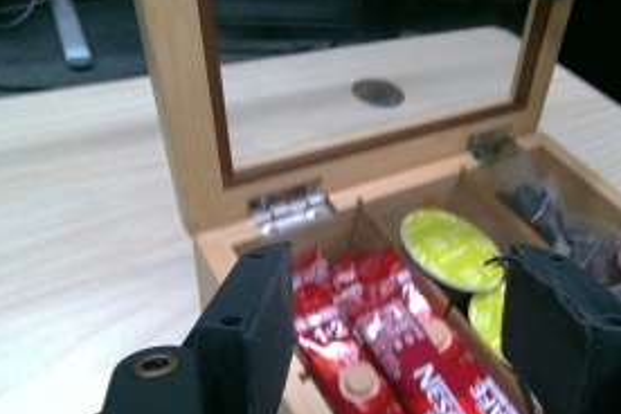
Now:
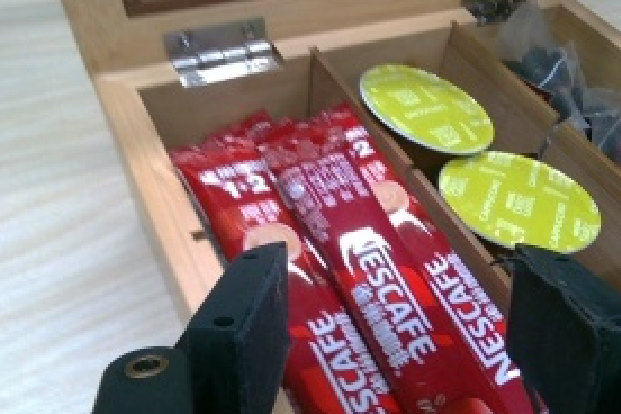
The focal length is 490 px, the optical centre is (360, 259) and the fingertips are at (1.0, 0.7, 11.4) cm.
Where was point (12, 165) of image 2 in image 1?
[88, 283]
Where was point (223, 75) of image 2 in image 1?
[290, 225]
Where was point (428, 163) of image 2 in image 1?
[459, 299]
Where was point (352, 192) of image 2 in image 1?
[412, 335]
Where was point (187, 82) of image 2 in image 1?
[264, 233]
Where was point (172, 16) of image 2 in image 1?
[255, 184]
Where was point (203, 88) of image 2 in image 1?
[276, 237]
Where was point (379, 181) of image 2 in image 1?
[426, 320]
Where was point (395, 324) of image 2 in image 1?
out of view
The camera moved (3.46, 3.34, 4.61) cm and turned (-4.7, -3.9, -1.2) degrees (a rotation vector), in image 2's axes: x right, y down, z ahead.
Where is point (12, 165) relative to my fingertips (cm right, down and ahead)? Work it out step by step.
Match in image 1: (88, 283)
Lens distortion: small
Corrected for the turn = (88, 283) rotated by (4.7, 3.9, 1.2) degrees = (130, 237)
Parallax in x = 130 - 12 = 118 px
Pixels from centre = 130 - 360 = -230 px
Depth = (focal length * move right - pixels from centre * move ahead) / parallax = (490 * 3.46 - (-230) * 4.61) / 118 = (1695.4 - (-1060.3)) / 118 = 2755.7 / 118 = 23.4 cm
Right of the camera: about -16.8 cm
Down from the camera: about -4.5 cm
Offset = (right, down, depth) - fingertips = (-16.8, -4.5, 23.4) - (1.0, 0.7, 11.4) = (-17.8, -5.2, 12.0) cm
Would closing now pinch that exact spot? no
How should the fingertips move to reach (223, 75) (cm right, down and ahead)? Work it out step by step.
Match in image 1: (290, 225)
Lens distortion: small
Corrected for the turn = (290, 225) rotated by (4.7, 3.9, 1.2) degrees = (324, 184)
Parallax in y = 184 - 75 = 109 px
Pixels from centre = 184 - 259 = -75 px
Depth = (focal length * move down - pixels from centre * move ahead) / parallax = (490 * 3.34 - (-75) * 4.61) / 109 = (1636.6 - (-345.75)) / 109 = 1982.35 / 109 = 18.2 cm
Right of the camera = (x - centre x) * depth / focal length = (223 - 360) * 18.2 / 490 = -5.1 cm
Down from the camera = (y - centre y) * depth / focal length = (75 - 259) * 18.2 / 490 = -6.8 cm
Offset = (right, down, depth) - fingertips = (-5.1, -6.8, 18.2) - (1.0, 0.7, 11.4) = (-6.1, -7.5, 6.8) cm
Would closing now pinch that exact spot? no
